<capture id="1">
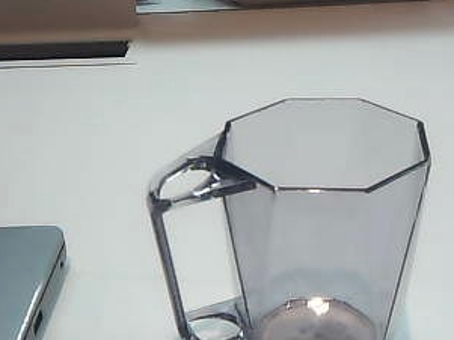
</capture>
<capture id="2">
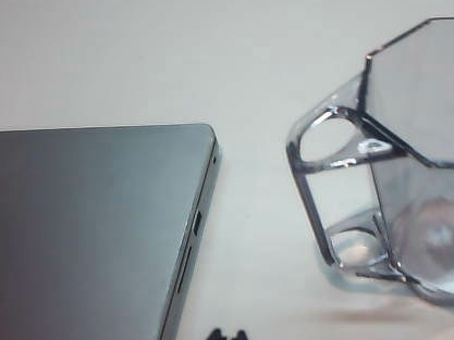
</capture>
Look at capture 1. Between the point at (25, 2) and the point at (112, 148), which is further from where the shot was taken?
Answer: point at (25, 2)
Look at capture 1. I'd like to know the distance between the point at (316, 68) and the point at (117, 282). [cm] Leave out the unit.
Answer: 31.9
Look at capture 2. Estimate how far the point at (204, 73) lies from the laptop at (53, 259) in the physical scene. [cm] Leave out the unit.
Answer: 17.4
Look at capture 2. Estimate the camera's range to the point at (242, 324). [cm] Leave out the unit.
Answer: 23.4
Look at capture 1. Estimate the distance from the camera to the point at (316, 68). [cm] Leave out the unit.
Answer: 60.5
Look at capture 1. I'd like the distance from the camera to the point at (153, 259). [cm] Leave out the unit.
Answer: 37.2
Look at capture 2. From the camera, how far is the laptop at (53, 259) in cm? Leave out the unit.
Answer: 26.4
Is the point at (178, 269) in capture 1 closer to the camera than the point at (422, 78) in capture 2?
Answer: No
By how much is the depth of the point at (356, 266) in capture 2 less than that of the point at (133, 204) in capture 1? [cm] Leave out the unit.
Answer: 18.7
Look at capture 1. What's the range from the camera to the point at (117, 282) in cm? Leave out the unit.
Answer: 35.6
